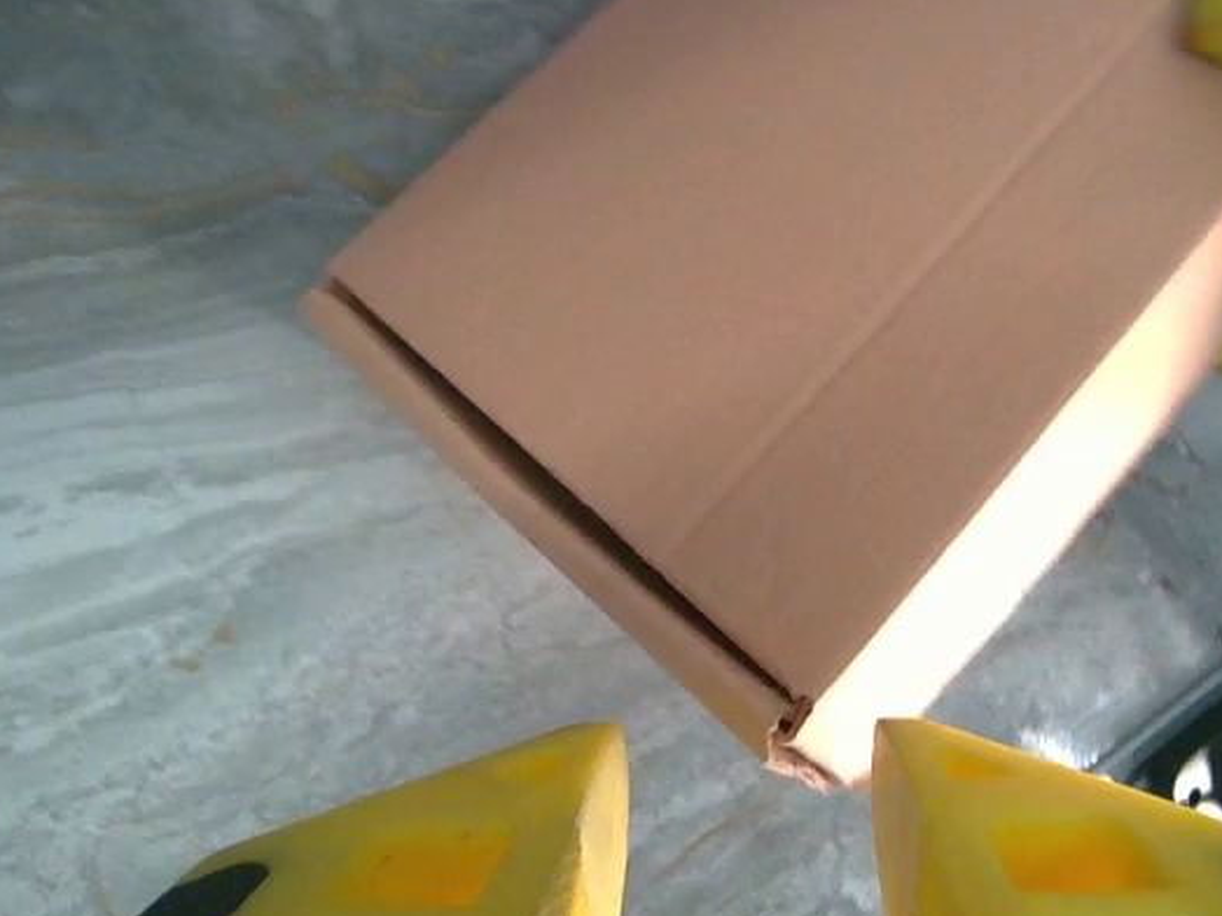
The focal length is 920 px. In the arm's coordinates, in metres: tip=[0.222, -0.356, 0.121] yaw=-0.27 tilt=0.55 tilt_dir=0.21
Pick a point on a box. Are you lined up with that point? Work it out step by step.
Box: at (837, 311)
Going straight down, the gripper lands at: (690, 713)
Gap right in the picture ≈ 0.025 m
Gap up in the picture ≈ 0.043 m
Picture right, in the arm's axes = (cos(yaw), sin(yaw)) = (cos(-0.27), sin(-0.27)) = (0.964, -0.267)
Picture up, in the arm's axes = (-sin(yaw), cos(yaw)) = (0.267, 0.964)
Move = gap right · picture right + gap up · picture up = 0.025 · (0.964, -0.267) + 0.043 · (0.267, 0.964) = (0.036, 0.035) m
New position = tip + move = (0.222, -0.356) + (0.036, 0.035) = (0.258, -0.321) m
Distance to move = √(0.036² + 0.035²) = 0.050 m
Lined up (within 0.02 m)? 0.050 ≥ 0.02, so no
